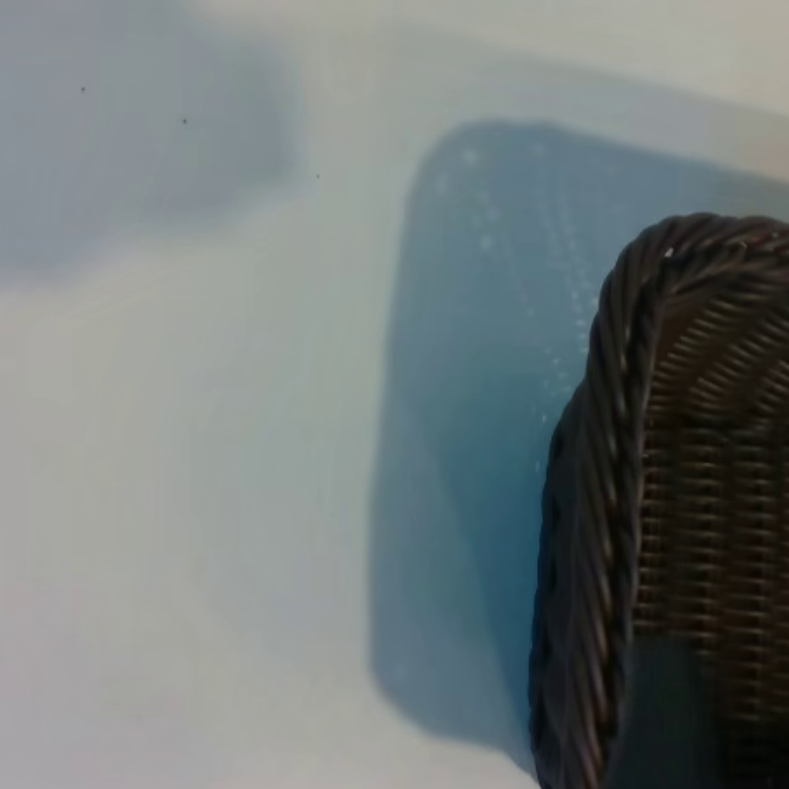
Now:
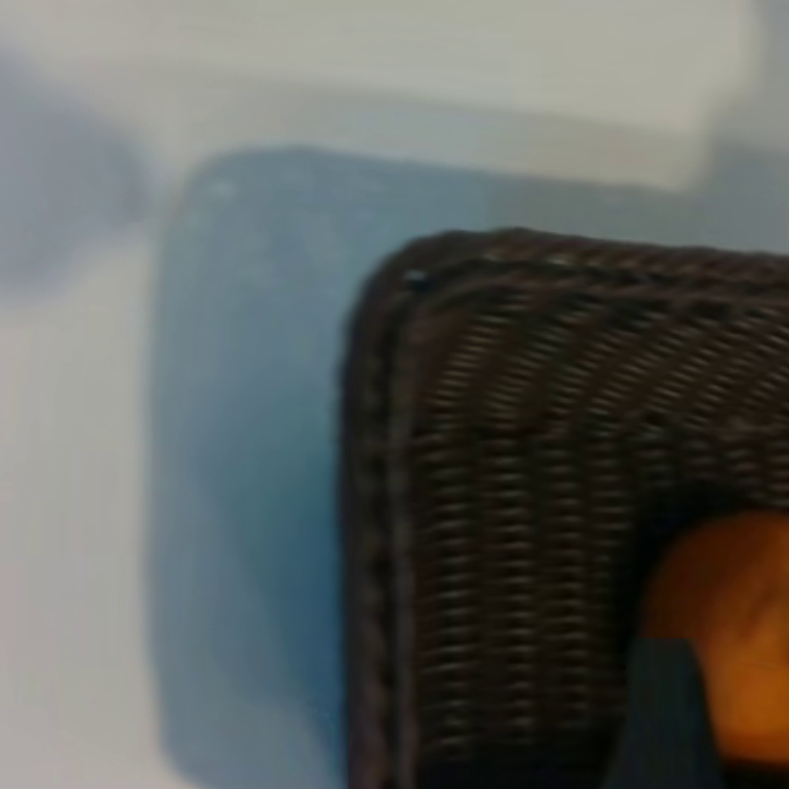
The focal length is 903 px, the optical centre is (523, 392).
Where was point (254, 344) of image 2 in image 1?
[485, 312]
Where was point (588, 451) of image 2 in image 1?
[784, 454]
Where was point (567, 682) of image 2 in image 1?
[743, 675]
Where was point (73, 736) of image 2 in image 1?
[300, 644]
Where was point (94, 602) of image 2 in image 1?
[329, 527]
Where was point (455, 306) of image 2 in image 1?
[700, 288]
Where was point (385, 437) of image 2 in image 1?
[634, 400]
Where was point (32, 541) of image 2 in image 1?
[284, 464]
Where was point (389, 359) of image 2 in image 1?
[643, 329]
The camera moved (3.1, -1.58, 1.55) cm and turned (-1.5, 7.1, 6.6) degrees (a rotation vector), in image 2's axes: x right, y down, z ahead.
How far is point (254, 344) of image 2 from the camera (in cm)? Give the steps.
Match in image 1: (485, 312)
Lens distortion: small
Without the rotation = (485, 312) rotated by (1.5, -7.1, -6.6) degrees = (361, 298)
Parallax in x = 361 − 254 = 107 px
Pixels from centre = 361 − 523 = -162 px
Depth = (focal length × move right − pixels from centre × move ahead) ÷ parallax = (903 × 3.1 − (-162) × 1.55) ÷ 107 = (2799.3 − (-251.1)) ÷ 107 = 3050.4 ÷ 107 = 28.5 cm
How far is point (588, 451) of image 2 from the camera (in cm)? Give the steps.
Match in image 1: (784, 454)
Lens distortion: small
Without the rotation = (784, 454) rotated by (1.5, -7.1, -6.6) degrees = (670, 406)
Parallax in x = 670 − 588 = 82 px
Pixels from centre = 670 − 523 = 147 px
Depth = (focal length × move right − pixels from centre × move ahead) ÷ parallax = (903 × 3.1 − 147 × 1.55) ÷ 82 = (2799.3 − 227.85) ÷ 82 = 2571.45 ÷ 82 = 31.4 cm
